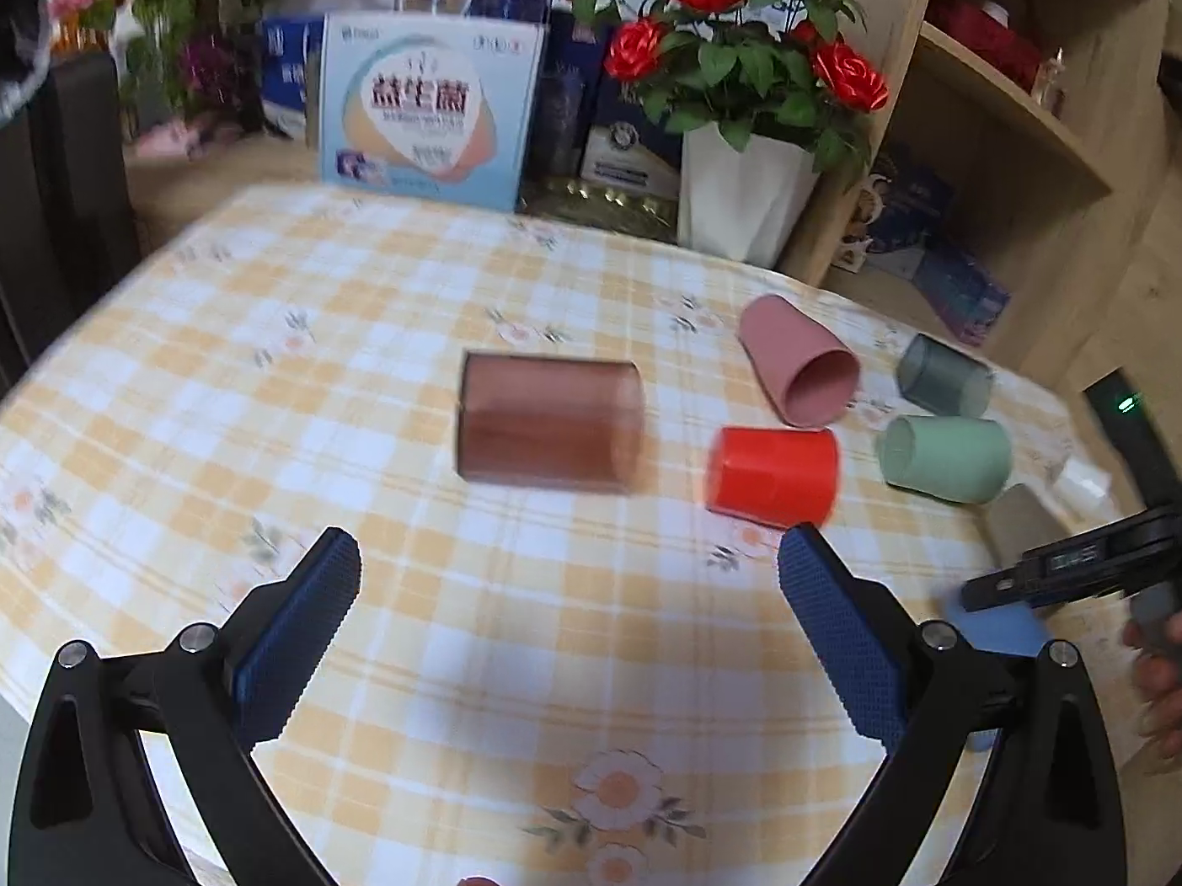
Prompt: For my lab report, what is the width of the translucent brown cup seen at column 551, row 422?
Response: Approx. 9.2 centimeters

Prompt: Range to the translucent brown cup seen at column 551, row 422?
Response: Approx. 25.0 centimeters

